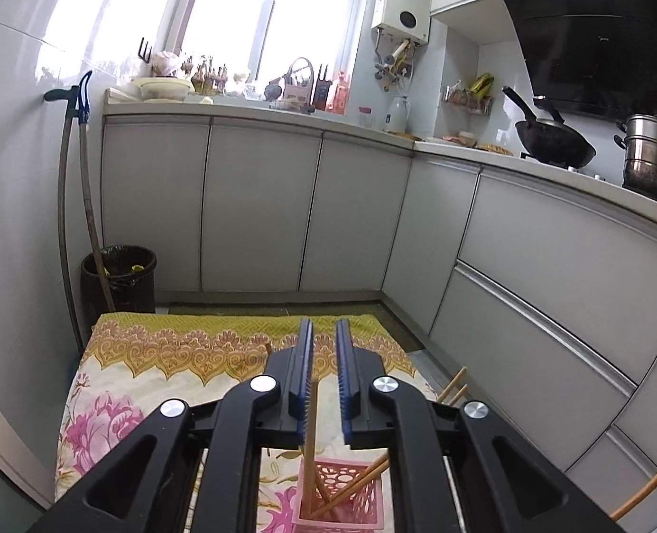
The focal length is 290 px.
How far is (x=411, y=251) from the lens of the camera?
1.156m

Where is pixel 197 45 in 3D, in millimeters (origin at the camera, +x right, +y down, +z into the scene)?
(-732, -1226, 1158)

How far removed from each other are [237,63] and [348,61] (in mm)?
635

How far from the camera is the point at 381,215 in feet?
3.914

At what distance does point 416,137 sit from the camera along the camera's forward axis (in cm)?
143.3

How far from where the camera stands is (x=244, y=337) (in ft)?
1.687

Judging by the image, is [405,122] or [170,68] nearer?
[170,68]

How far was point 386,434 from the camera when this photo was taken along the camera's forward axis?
6.5 cm

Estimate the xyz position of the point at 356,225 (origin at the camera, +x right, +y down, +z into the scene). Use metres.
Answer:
(0.115, -0.165, 1.177)

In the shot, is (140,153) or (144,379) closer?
(144,379)

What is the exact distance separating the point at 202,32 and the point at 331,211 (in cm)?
131.5

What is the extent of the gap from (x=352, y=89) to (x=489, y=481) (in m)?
1.738

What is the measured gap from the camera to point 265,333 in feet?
1.780

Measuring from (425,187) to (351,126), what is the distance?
0.368m

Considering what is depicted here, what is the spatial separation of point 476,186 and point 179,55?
1.588m

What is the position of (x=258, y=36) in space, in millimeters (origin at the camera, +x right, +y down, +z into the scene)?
(-401, -1304, 1250)

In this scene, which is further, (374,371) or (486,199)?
(486,199)

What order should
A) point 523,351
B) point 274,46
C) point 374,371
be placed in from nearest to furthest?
1. point 374,371
2. point 523,351
3. point 274,46

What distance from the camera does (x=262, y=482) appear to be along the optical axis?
0.276 meters

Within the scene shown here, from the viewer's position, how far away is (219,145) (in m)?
0.870

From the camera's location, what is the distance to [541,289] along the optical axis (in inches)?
24.31

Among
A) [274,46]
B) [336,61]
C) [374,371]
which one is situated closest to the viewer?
[374,371]

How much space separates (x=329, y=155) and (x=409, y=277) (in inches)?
22.86
